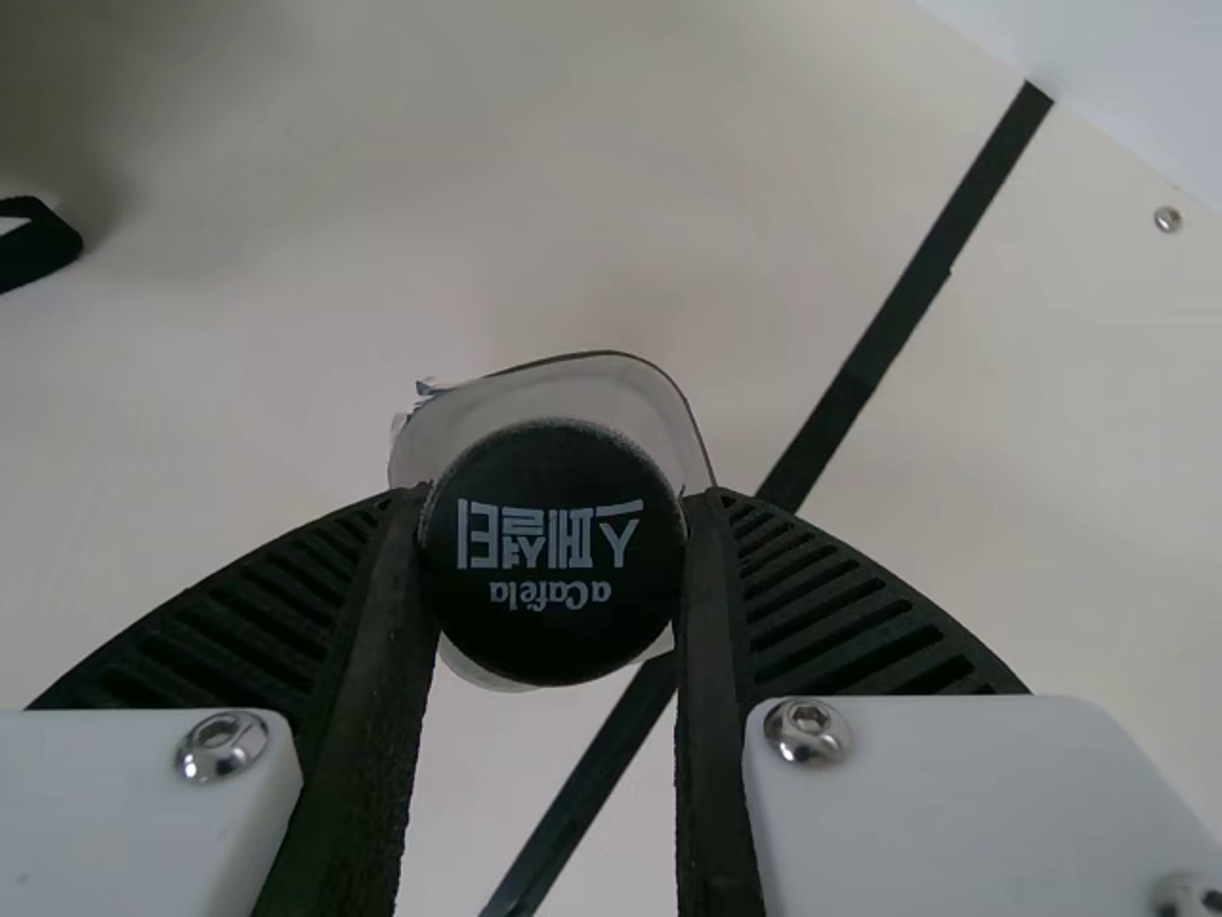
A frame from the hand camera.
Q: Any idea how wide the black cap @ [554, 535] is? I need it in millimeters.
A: 36 millimetres
